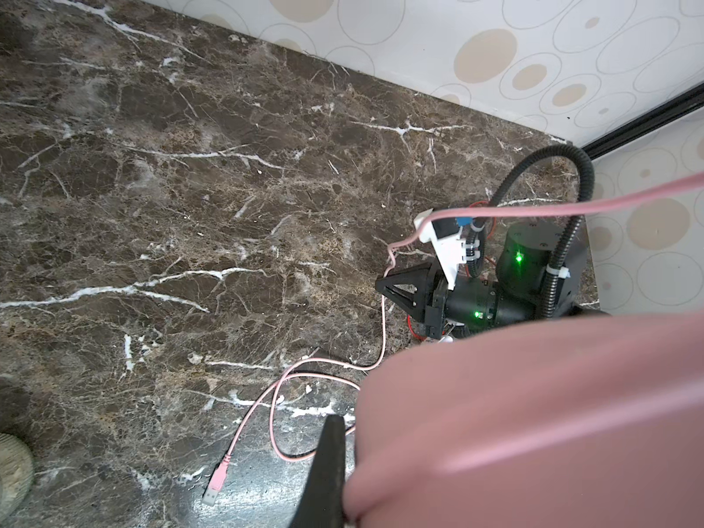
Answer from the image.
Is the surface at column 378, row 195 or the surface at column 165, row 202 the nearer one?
The closer one is the surface at column 165, row 202.
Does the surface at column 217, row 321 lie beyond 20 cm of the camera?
yes
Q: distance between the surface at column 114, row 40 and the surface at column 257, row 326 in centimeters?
roughly 41.7 cm
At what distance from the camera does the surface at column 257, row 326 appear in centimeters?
Depth: 40.4 cm.
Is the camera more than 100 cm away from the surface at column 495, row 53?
no
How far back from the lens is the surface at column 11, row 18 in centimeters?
Approximately 37.0 cm.
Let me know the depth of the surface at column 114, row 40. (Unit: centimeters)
Approximately 40.7 cm.
